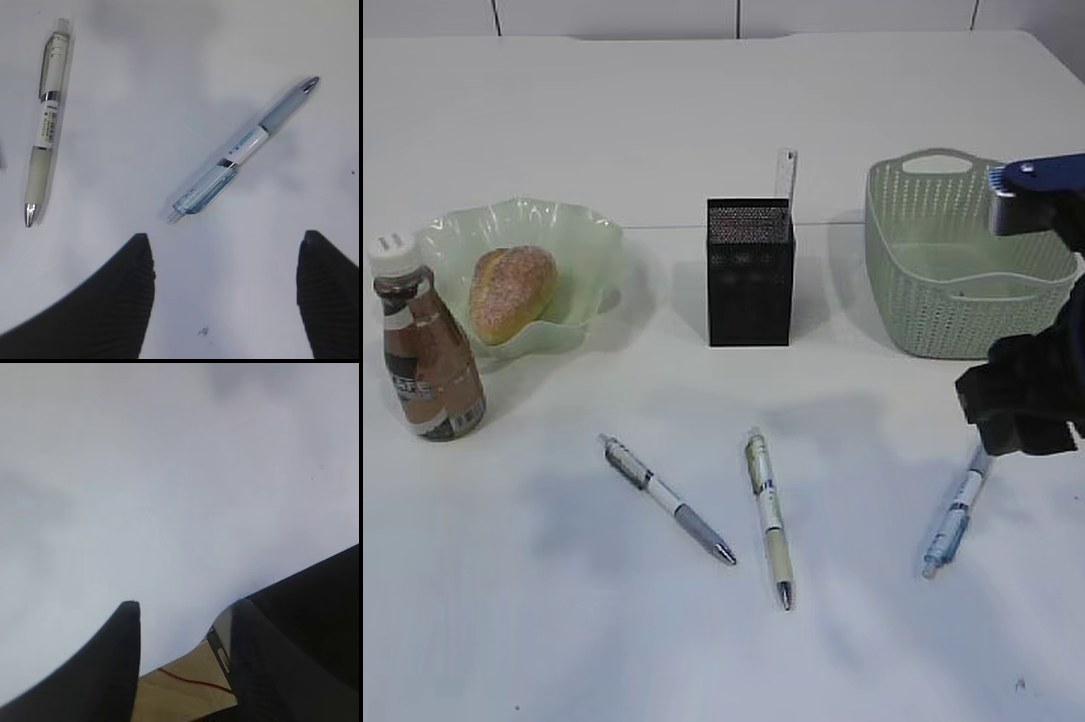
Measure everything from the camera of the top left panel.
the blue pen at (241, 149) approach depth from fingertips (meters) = 0.13
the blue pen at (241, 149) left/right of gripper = right
